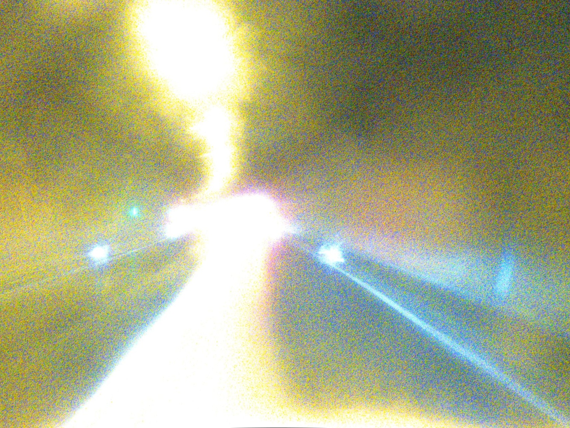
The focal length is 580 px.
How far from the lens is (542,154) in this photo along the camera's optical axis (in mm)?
8407

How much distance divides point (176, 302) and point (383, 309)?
342cm

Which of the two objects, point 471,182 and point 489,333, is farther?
point 471,182

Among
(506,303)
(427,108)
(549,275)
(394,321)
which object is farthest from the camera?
(427,108)

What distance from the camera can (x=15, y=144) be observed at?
1475 centimetres

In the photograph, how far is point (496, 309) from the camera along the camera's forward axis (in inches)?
340

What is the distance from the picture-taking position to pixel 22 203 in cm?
1561

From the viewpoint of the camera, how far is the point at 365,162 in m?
19.9

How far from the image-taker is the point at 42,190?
1748 centimetres

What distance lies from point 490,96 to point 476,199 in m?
1.76

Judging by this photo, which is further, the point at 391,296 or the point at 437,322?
the point at 391,296

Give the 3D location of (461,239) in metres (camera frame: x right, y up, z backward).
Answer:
(3.44, -0.48, -11.29)

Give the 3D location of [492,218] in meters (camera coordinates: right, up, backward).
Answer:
(3.57, -0.07, -9.96)

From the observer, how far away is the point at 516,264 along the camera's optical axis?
8.86m

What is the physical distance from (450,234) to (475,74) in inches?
132

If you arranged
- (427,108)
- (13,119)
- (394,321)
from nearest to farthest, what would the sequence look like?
1. (394,321)
2. (427,108)
3. (13,119)

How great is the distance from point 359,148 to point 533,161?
12.4 m

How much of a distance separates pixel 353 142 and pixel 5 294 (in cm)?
1309

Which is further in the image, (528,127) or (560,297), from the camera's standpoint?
(528,127)

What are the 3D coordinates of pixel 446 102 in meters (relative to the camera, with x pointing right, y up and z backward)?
(3.28, 2.15, -11.74)

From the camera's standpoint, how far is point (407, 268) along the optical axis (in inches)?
571

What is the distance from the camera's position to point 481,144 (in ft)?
34.1

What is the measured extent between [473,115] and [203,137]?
19.6m
